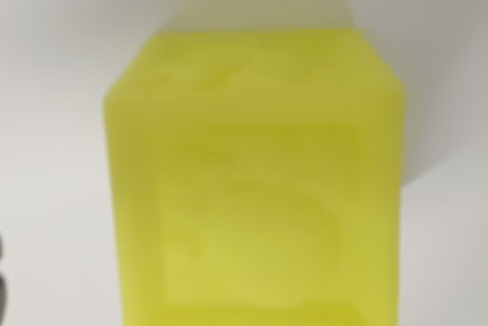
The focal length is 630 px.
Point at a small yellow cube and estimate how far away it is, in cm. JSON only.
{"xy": [256, 141], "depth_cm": 11.3}
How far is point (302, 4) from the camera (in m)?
0.161
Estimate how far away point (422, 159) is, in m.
0.172
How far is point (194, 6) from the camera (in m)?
0.161
